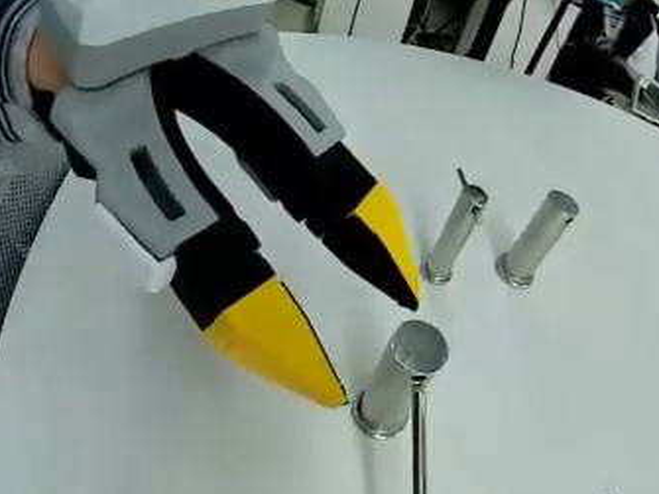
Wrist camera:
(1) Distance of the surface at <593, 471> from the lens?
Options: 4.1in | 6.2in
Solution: 6.2in
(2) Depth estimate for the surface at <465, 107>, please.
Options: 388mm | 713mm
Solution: 388mm
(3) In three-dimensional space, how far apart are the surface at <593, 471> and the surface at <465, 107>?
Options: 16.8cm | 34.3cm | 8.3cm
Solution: 34.3cm
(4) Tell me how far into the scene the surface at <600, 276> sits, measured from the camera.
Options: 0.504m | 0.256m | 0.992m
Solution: 0.256m
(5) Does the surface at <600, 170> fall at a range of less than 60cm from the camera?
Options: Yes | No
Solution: Yes
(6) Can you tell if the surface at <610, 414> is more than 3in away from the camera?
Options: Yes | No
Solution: Yes
